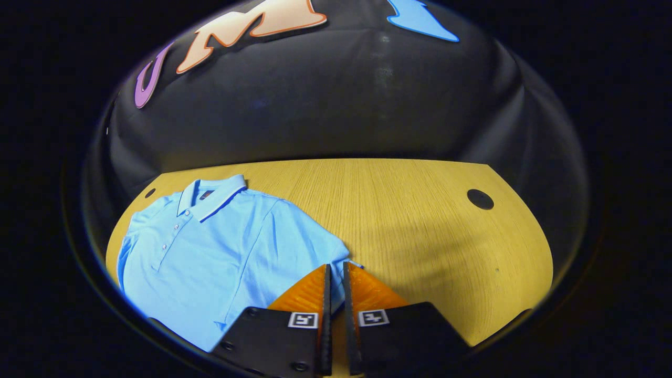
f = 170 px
sleeve in view:
yes
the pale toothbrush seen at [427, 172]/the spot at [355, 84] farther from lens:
no pale toothbrush visible
